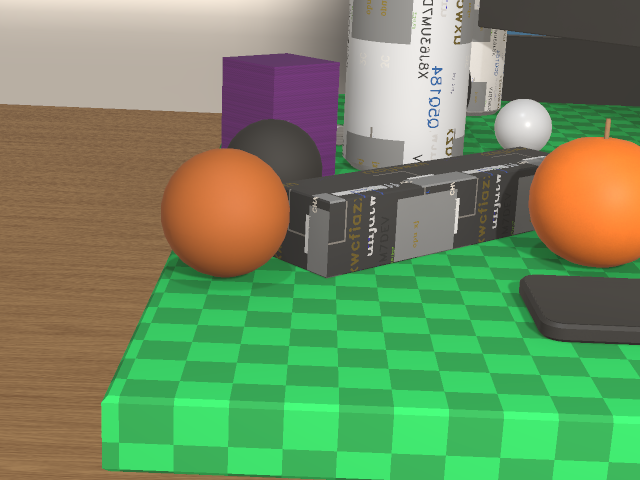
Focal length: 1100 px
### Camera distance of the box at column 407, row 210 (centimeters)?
From the viewpoint of this photo, the box at column 407, row 210 is 55.5 centimeters away.

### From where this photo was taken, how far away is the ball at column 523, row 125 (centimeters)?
Seen from the camera, the ball at column 523, row 125 lies at a depth of 81.1 centimeters.

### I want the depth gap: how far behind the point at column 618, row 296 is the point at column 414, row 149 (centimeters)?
The extra depth of the point at column 414, row 149 over the point at column 618, row 296 is 24.1 centimeters.

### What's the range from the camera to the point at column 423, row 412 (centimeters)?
As far as I can tell, the point at column 423, row 412 is 39.2 centimeters from the camera.

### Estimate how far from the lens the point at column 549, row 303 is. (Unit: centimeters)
The camera sees the point at column 549, row 303 at a depth of 48.3 centimeters.

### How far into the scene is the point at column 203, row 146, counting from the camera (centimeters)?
From the viewpoint of this photo, the point at column 203, row 146 is 433.2 centimeters away.

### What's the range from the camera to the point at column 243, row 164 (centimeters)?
Relative to the camera, the point at column 243, row 164 sits at a depth of 50.2 centimeters.

